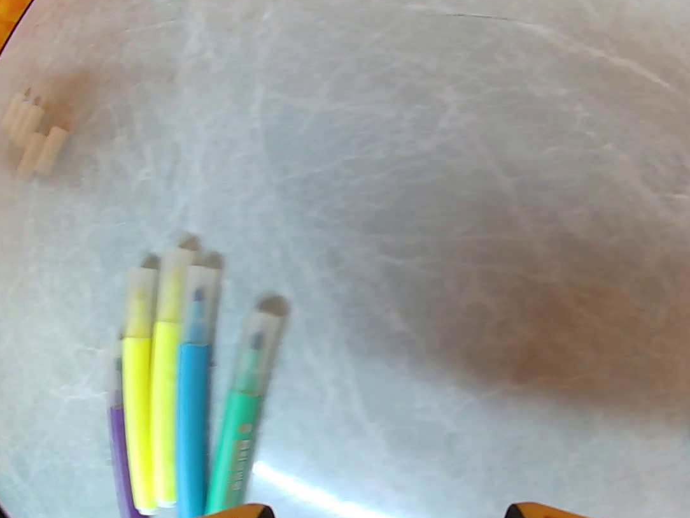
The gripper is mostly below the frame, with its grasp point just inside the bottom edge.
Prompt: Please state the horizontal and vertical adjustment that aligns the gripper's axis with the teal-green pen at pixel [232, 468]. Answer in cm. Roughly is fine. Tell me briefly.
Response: Go 7 centimeters left and 6 centimeters down.

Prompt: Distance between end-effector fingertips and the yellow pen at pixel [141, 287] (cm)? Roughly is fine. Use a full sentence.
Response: The yellow pen at pixel [141, 287] is located 17 centimeters from the end effector's fingertips.

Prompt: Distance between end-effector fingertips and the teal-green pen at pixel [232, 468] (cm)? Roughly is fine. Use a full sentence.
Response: The teal-green pen at pixel [232, 468] is located 11 centimeters from the end effector's fingertips.

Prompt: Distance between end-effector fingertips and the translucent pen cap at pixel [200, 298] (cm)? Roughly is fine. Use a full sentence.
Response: The translucent pen cap at pixel [200, 298] is located 14 centimeters from the end effector's fingertips.

